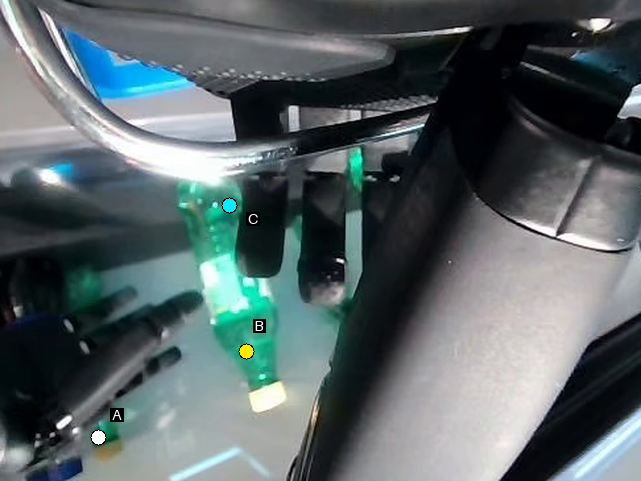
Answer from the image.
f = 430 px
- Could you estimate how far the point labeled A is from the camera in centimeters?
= 53.4
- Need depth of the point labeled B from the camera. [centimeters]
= 41.2
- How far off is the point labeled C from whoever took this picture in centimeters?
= 43.2
